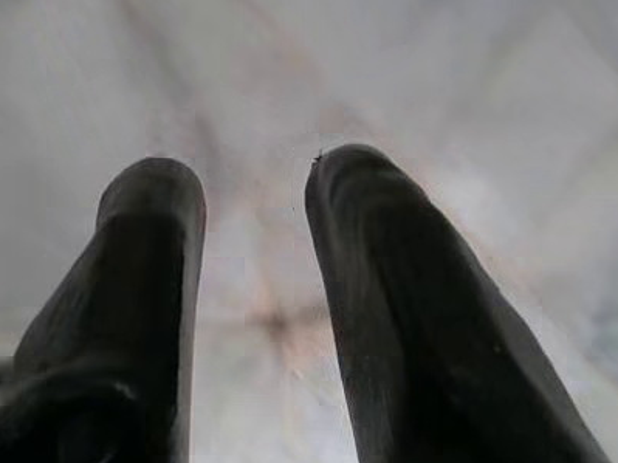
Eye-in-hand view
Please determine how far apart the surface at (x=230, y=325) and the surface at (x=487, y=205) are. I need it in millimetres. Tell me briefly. The real-world distance between the surface at (x=230, y=325) and the surface at (x=487, y=205) is approximately 302 mm.
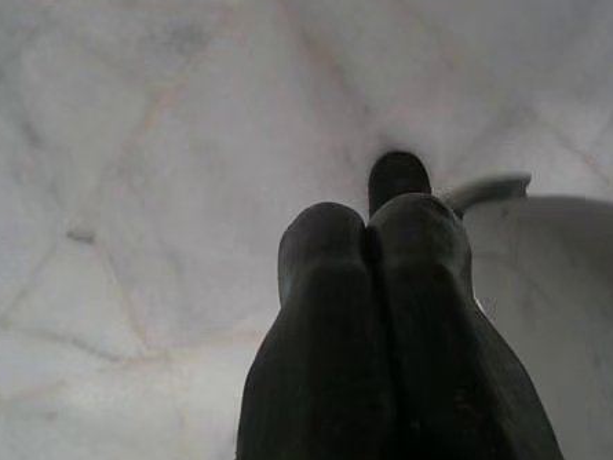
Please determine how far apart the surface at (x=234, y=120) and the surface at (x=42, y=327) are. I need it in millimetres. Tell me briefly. The real-world distance between the surface at (x=234, y=120) and the surface at (x=42, y=327) is approximately 328 mm.
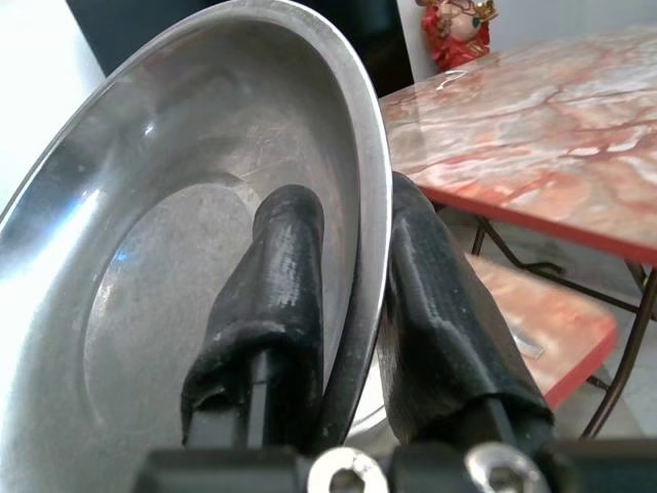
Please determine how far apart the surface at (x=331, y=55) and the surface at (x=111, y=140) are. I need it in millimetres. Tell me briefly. The real-world distance between the surface at (x=331, y=55) and the surface at (x=111, y=140) is approximately 128 mm.
